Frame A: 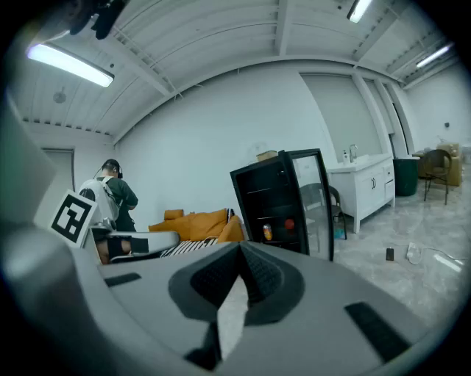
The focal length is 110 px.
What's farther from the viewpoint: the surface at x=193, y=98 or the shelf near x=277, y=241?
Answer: the surface at x=193, y=98
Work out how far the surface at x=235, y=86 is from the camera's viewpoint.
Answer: 1.36 m
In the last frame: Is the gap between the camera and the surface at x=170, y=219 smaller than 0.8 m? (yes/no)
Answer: no
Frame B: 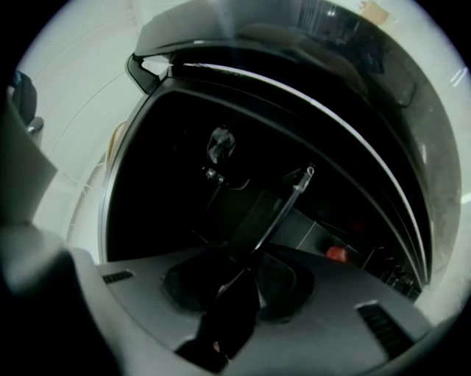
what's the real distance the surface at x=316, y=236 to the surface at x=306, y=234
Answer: 0.04 m
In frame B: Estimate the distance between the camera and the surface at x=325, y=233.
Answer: 0.31 m
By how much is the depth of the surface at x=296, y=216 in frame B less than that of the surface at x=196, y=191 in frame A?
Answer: 1.21 m
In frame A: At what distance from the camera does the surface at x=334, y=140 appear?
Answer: 1.34 m
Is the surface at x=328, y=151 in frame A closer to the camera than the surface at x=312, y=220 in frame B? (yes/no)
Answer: no
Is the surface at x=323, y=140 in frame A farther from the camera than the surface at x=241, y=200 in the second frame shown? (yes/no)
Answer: yes
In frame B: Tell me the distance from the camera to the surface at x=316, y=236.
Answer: 0.32 m
